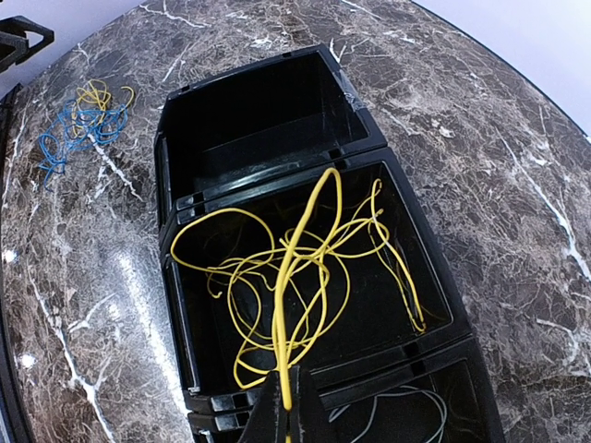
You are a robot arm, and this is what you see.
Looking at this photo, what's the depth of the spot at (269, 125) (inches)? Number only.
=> 11.8
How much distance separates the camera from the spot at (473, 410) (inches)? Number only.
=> 4.9
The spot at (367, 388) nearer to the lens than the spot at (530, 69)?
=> Yes.
